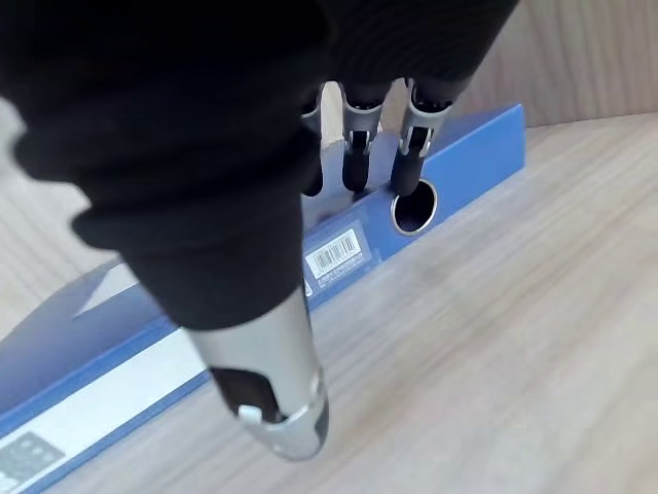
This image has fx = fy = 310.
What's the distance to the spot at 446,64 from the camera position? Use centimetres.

7.4

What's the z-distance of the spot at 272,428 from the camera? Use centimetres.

6.9

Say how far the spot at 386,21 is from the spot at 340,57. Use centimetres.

1.1

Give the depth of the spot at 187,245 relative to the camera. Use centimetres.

4.8

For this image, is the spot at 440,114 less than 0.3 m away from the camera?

Yes.

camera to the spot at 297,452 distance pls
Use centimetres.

7.7

